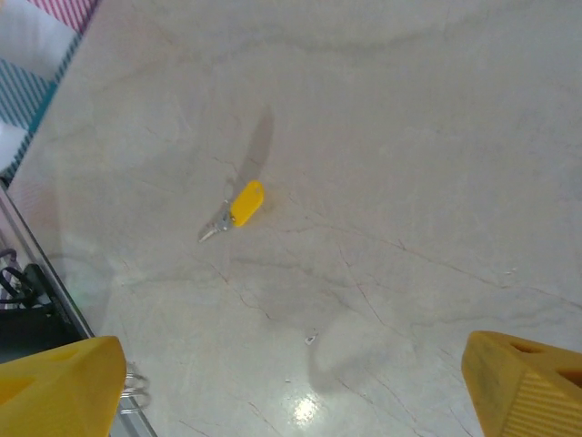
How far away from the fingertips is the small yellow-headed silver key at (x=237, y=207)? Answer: 8.5 in away.
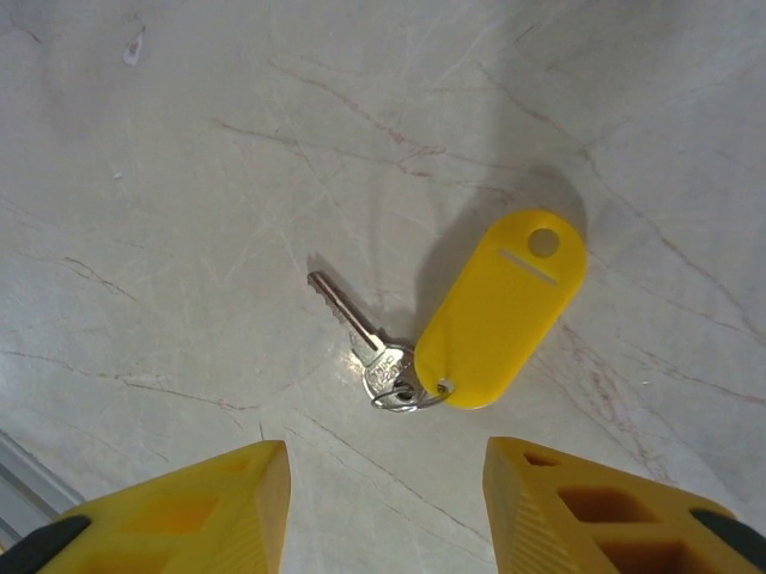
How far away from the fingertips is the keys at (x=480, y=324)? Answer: 1.4 in away.
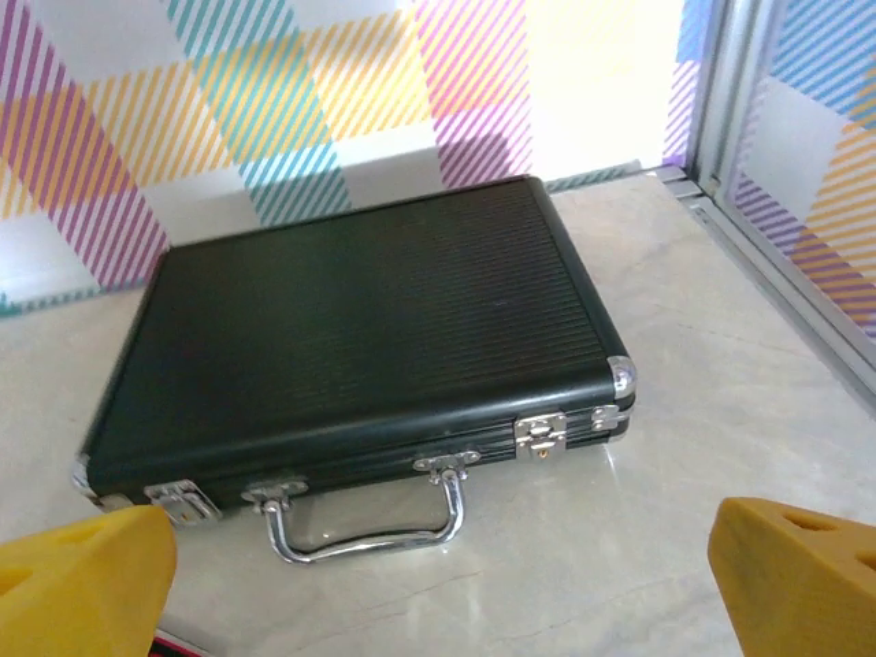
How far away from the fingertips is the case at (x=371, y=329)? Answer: 8.8 in away.
